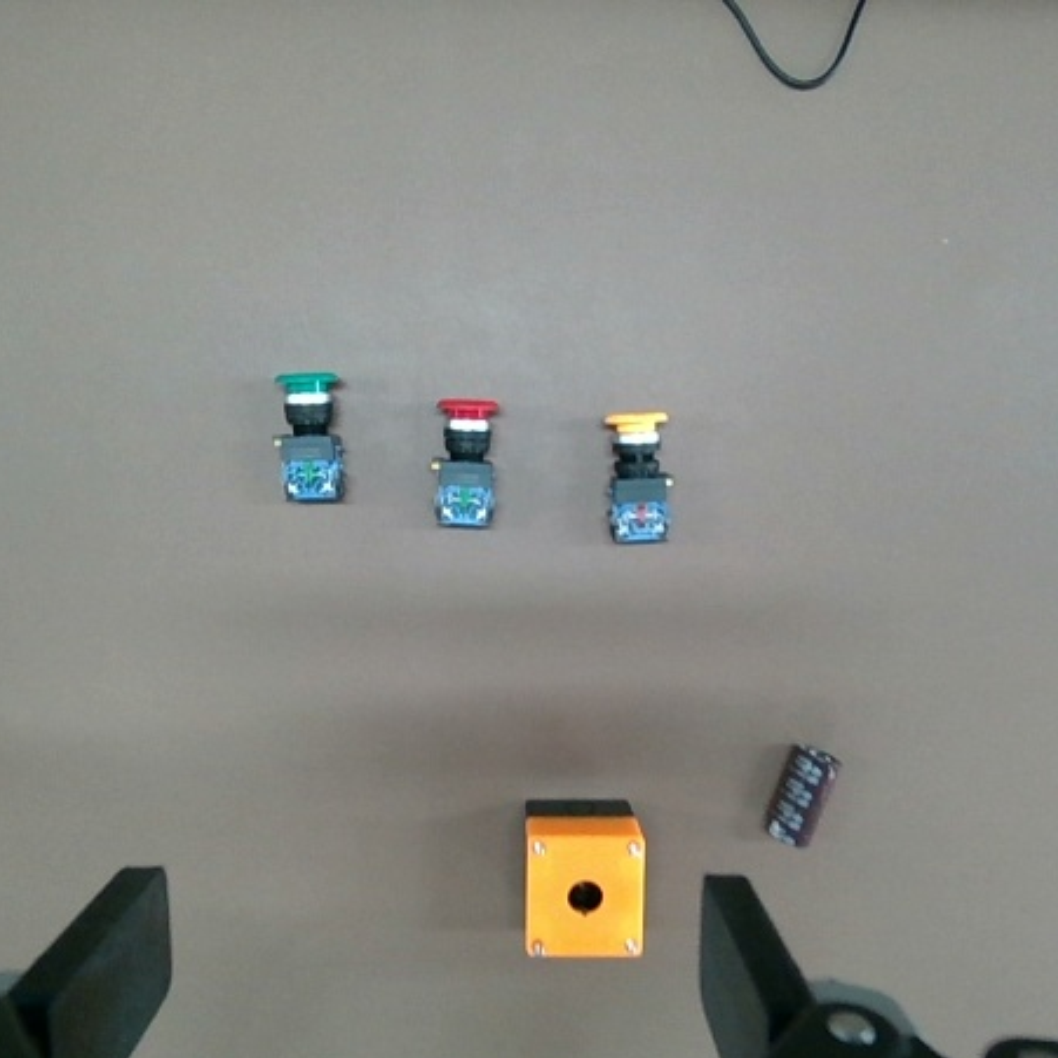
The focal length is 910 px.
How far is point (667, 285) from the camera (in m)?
0.572
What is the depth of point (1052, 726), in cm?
60.9
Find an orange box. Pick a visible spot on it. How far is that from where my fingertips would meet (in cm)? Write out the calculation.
Where the fingertips would meet: pixel (443, 897), depth ≈ 16.4 cm
Orange box: pixel (587, 850), depth ≈ 55.4 cm
Ahead = object depth - fingertip depth = 55.4 - 16.4 = 39.0 cm
Right of the fingertips ≈ 6.2 cm
Down from the fingertips ≈ 11.4 cm
Straight-line distance = √(ahead² + right² + down²) = √(39.0² + 6.2² + 11.4²) = 41.1 cm
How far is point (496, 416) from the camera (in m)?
0.582
